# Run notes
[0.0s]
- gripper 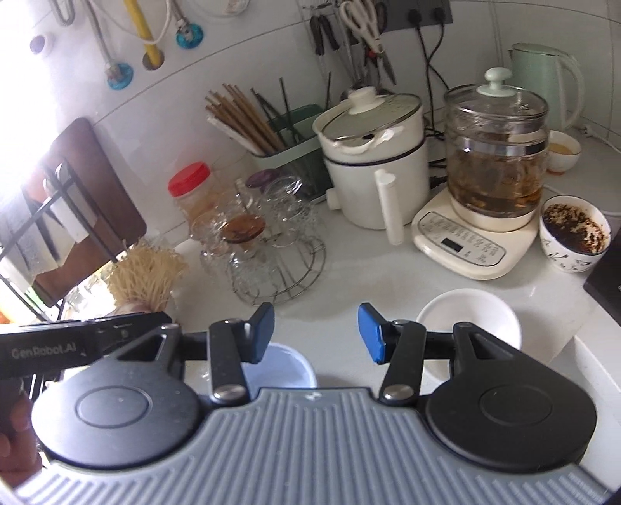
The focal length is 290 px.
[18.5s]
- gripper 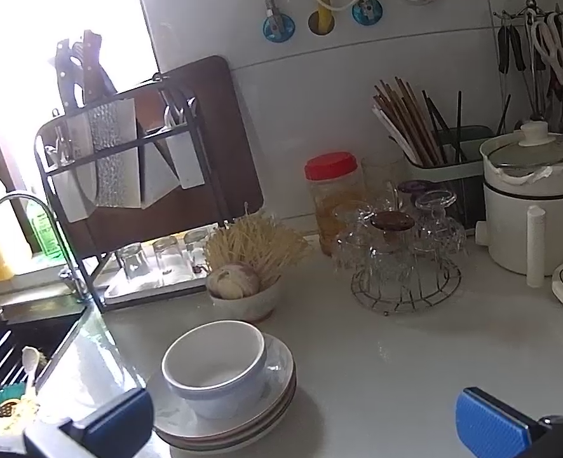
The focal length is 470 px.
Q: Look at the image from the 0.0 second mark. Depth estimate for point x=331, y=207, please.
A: Estimated at 51.7 cm.
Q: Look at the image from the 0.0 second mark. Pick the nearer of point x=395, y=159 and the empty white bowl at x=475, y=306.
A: The empty white bowl at x=475, y=306 is closest.
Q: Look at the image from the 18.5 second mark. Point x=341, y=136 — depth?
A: Point x=341, y=136 sits about 85.1 cm away.
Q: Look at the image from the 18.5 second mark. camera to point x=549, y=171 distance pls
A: The depth is 54.0 cm.
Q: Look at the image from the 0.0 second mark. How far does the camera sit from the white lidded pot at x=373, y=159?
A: 37.9 cm.
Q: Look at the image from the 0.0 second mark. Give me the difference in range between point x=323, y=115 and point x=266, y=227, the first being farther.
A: Close to 6.7 cm.
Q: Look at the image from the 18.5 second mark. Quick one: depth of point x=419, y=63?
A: About 78.4 cm.
